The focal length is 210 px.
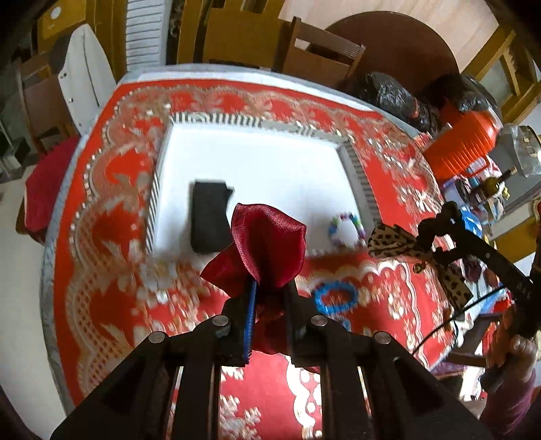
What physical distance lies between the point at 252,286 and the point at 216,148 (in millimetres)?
261

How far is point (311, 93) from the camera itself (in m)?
0.486

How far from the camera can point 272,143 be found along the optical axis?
341 millimetres

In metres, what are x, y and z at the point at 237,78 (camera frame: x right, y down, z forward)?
(-0.084, -0.369, 0.417)

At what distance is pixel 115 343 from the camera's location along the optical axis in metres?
0.158

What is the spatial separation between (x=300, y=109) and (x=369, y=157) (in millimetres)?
197

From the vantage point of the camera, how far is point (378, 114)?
544 mm

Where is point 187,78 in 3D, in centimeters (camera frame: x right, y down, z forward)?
(-19.8, -35.5, 37.2)

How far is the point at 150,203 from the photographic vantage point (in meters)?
0.201

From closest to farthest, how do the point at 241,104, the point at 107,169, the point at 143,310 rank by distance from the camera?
the point at 143,310
the point at 107,169
the point at 241,104

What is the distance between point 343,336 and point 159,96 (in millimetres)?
477

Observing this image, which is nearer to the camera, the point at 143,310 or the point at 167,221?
the point at 143,310

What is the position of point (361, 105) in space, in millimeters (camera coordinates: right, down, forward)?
(300, -404, 557)

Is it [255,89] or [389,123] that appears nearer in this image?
[255,89]

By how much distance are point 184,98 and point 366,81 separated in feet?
2.649

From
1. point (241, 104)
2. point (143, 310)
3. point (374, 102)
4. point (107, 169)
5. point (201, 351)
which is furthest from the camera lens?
point (374, 102)

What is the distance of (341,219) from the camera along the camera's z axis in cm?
31.8

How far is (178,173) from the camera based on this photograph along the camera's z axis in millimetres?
265

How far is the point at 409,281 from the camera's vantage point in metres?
0.323

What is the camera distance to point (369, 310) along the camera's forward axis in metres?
0.272

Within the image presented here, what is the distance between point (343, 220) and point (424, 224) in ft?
0.527

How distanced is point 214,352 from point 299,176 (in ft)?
0.992

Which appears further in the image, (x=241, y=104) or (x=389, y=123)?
(x=389, y=123)
